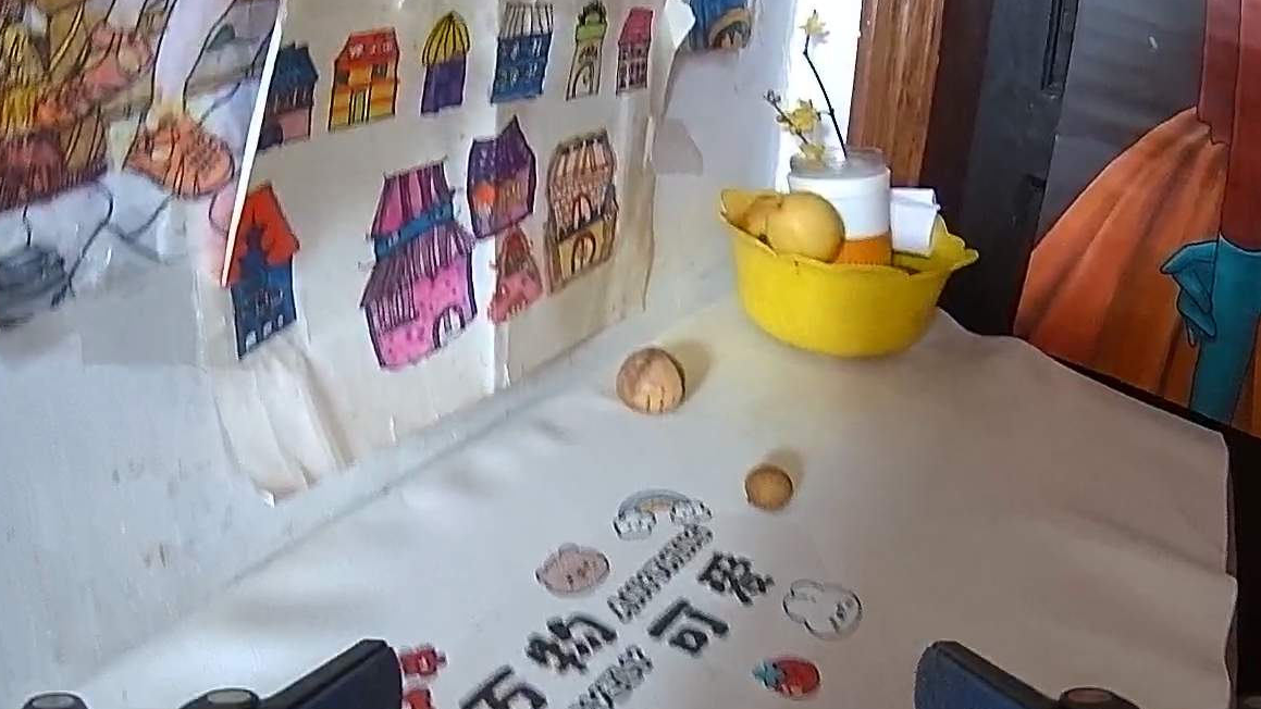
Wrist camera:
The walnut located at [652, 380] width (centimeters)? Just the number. 4.8
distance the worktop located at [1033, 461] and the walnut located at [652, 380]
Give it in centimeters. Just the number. 28.3
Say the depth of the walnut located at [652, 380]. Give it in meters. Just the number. 0.549
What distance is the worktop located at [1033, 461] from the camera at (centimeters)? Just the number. 54.6
